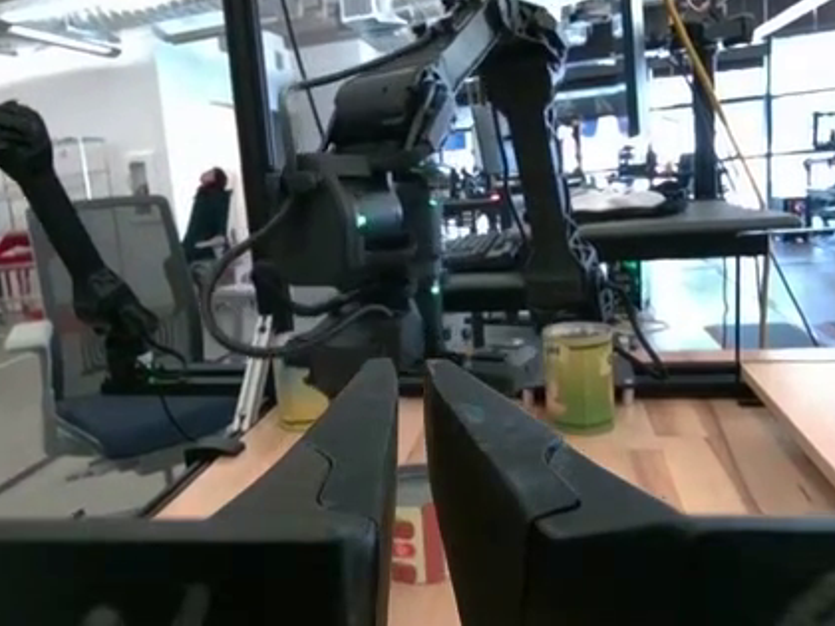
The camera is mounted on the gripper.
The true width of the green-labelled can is 6 cm.
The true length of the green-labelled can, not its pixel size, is 11 cm.
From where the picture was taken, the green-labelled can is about 63 cm away.
